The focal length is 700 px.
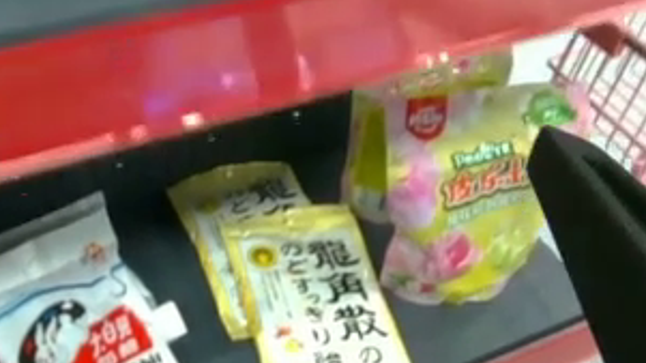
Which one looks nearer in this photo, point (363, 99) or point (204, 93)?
point (204, 93)

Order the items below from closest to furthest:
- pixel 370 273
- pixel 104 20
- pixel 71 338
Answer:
pixel 104 20, pixel 71 338, pixel 370 273

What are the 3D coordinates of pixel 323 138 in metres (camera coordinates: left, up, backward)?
(0.002, 0.046, -0.781)

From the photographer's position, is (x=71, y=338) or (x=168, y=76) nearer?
(x=168, y=76)

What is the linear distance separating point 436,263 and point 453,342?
2.94 inches

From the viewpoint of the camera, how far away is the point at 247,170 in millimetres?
734

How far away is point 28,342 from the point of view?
52.8cm

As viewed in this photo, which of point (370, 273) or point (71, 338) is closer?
point (71, 338)

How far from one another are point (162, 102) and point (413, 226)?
1.324 feet

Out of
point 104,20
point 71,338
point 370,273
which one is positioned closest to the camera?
point 104,20

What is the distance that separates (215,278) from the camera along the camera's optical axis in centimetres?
63.7

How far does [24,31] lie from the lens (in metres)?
0.208

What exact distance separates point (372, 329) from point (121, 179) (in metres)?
0.276

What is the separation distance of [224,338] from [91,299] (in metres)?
0.120

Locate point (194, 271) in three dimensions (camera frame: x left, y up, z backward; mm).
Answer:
(120, -84, -645)

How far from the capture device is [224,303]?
0.621m

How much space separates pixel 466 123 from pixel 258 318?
9.18 inches

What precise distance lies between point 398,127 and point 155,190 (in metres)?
0.267

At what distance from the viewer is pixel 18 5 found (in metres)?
0.217

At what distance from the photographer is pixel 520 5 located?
0.293 metres

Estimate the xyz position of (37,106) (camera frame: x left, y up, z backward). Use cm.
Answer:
(9.0, 2.4, -21.3)

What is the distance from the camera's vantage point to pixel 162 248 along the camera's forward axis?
0.659m

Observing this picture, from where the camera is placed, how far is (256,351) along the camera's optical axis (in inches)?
23.63
